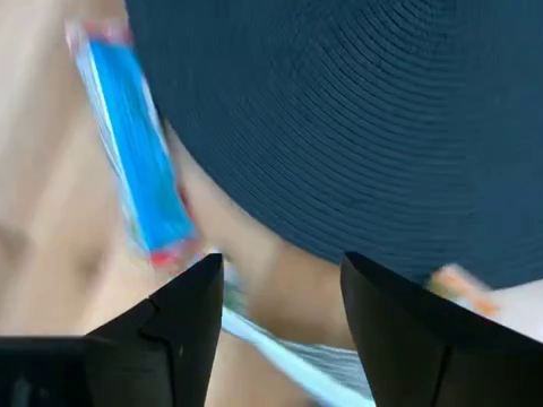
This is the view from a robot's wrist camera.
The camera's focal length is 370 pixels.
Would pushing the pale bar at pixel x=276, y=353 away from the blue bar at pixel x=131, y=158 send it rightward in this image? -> yes
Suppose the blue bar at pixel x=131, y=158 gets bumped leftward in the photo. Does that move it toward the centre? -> no
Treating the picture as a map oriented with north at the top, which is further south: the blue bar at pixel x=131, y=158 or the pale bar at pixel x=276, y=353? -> the pale bar
